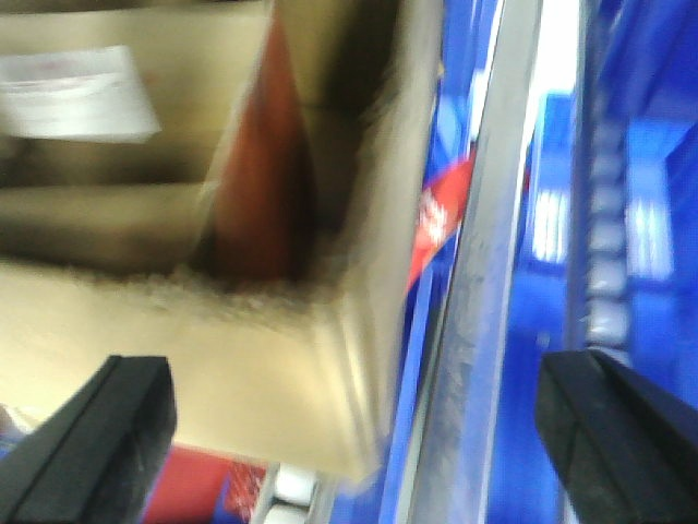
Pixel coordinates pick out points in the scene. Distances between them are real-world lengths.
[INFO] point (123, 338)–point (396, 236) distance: 8 centimeters
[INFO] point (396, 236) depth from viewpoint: 16 centimeters
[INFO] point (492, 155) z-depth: 41 centimeters
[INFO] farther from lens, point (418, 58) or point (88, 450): point (418, 58)
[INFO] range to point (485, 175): 41 centimeters
